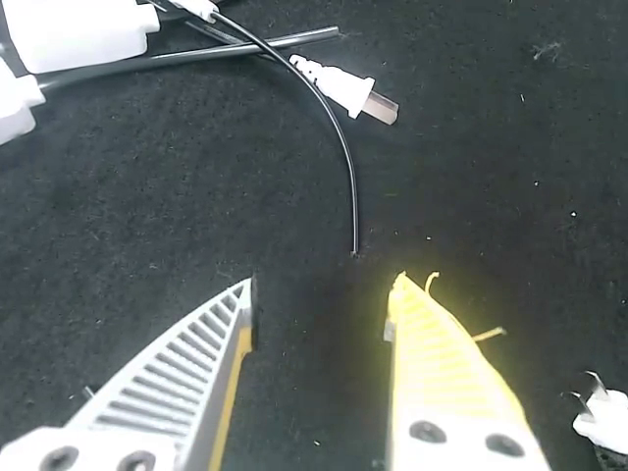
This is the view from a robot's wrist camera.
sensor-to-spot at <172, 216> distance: 7.2 in
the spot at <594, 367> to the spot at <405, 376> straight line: 6.1 in
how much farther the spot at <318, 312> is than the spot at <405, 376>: 3.9 in
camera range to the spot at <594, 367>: 7.6 in
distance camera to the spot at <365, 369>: 7.1 in
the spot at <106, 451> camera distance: 2.7 in
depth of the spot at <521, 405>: 7.3 in
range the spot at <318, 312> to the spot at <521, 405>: 3.7 in
